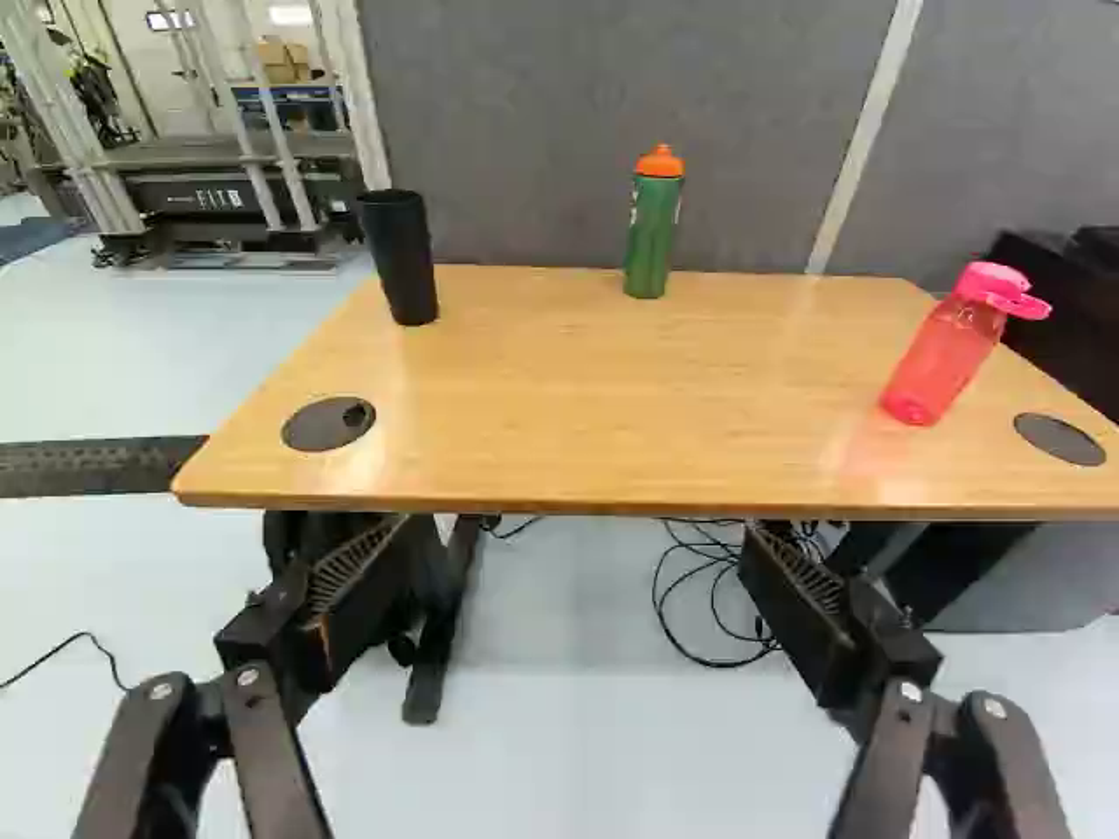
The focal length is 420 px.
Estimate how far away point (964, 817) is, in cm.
9.3
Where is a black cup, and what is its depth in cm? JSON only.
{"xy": [399, 257], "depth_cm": 53.7}
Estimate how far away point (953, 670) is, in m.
0.858
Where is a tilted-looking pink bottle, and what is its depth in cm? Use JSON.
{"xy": [945, 350], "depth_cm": 40.8}
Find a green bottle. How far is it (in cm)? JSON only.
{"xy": [651, 229], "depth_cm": 64.2}
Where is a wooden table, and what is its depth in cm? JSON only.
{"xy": [577, 402], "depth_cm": 48.7}
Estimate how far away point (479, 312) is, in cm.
66.7
